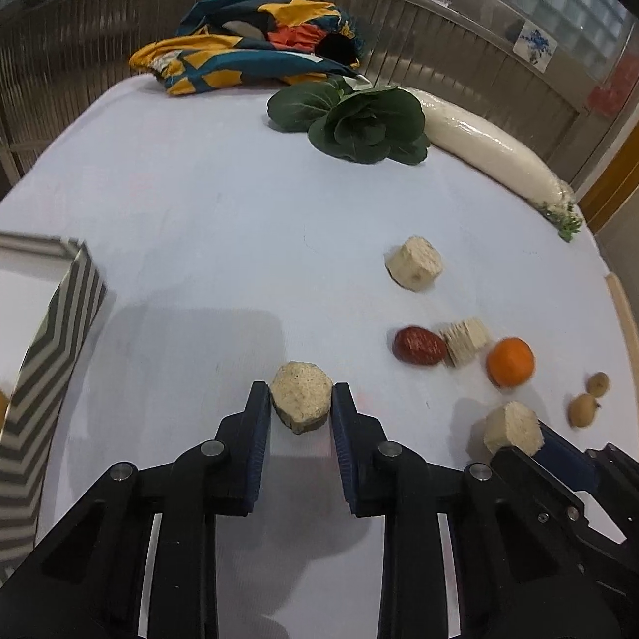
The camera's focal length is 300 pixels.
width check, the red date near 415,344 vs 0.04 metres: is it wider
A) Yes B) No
B
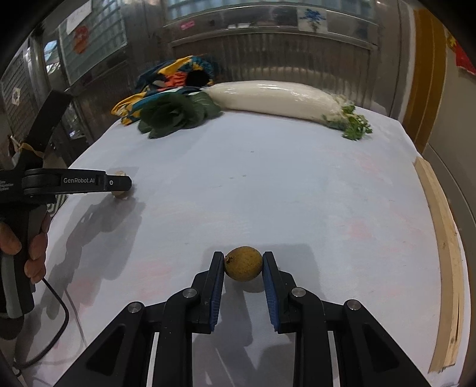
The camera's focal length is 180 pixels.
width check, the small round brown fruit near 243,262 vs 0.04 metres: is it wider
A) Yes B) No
B
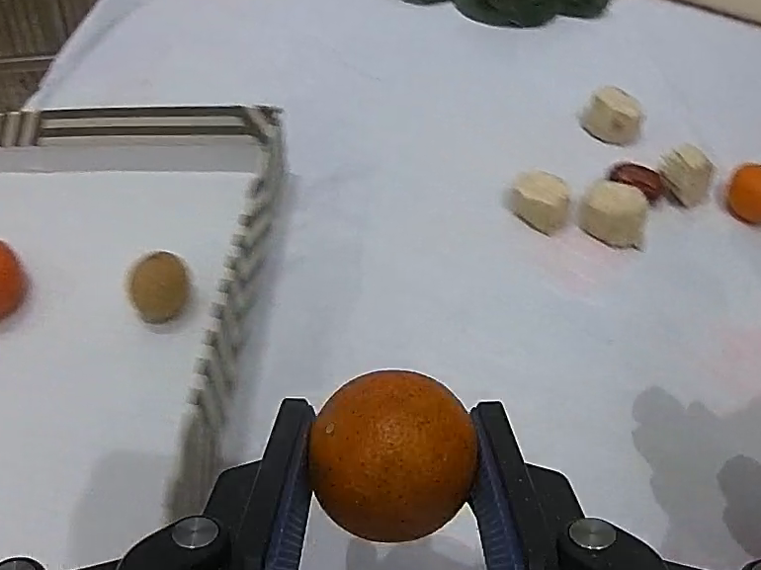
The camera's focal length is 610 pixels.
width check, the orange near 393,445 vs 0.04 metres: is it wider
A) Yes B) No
B
